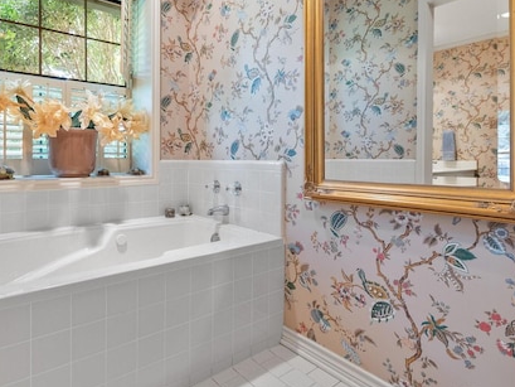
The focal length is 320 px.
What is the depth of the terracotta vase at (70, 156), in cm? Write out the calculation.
Endpoints: (73, 127), (73, 177)
Real size ≈ 28.3 cm
Size in pixels = 177 - 127 = 50 px
Depth = focal length × real size / size in pixels = 320 × 28.3 / 50 = 181.1 cm
